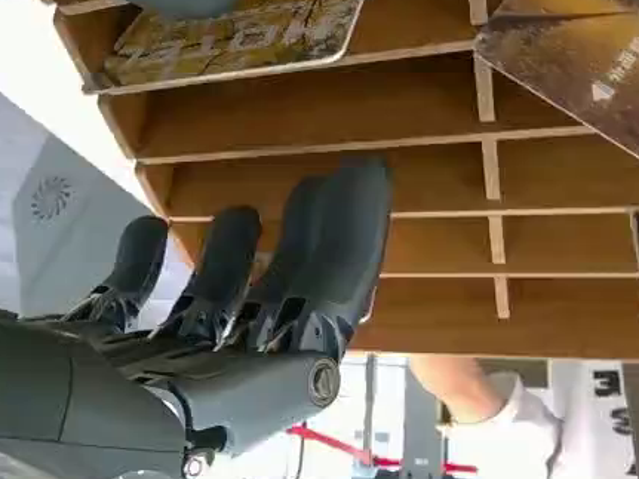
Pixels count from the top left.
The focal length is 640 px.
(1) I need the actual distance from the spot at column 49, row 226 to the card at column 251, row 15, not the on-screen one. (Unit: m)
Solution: Close to 1.147 meters.
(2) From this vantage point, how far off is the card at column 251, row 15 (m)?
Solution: Depth: 0.124 meters.
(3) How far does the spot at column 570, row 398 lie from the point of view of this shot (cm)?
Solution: 88.5 centimeters, roughly.
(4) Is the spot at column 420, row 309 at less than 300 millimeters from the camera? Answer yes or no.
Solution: Yes.
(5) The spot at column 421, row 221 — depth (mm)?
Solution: The camera is 203 millimeters from the spot at column 421, row 221.
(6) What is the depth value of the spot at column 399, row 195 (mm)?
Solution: Roughly 183 millimeters.
